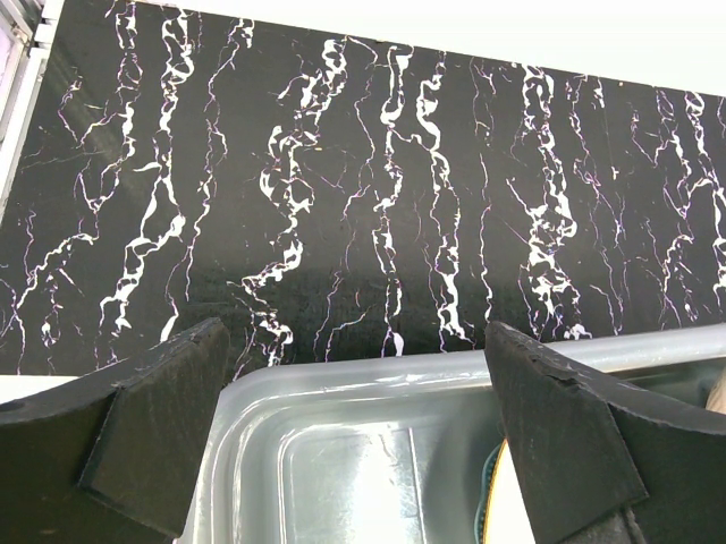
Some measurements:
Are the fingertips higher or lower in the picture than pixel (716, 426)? higher
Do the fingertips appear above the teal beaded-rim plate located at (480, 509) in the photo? yes
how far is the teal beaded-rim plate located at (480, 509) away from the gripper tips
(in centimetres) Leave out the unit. 23.7
